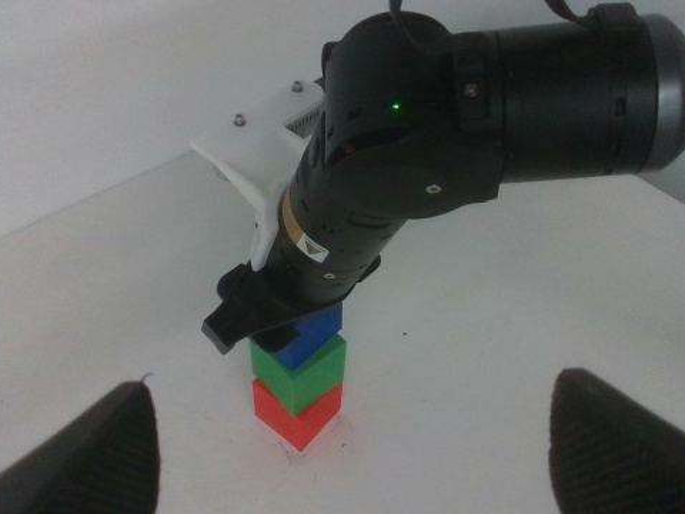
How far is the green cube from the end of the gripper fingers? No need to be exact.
0.33 metres.
